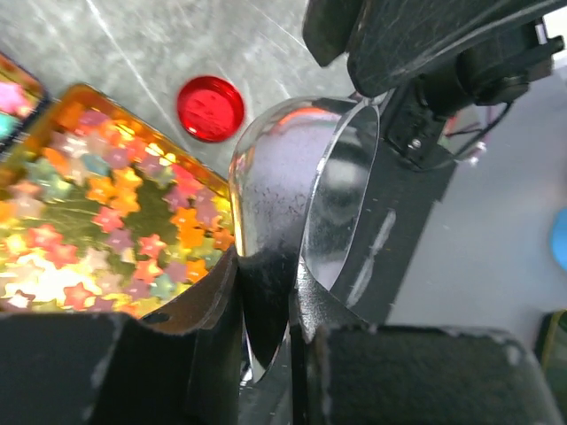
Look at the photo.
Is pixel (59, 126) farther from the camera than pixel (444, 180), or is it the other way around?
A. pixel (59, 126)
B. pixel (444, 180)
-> B
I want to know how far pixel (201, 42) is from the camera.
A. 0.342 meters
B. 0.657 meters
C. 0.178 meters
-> A
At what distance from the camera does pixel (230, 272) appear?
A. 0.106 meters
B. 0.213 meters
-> A
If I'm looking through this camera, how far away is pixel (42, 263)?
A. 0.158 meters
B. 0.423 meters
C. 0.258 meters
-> C
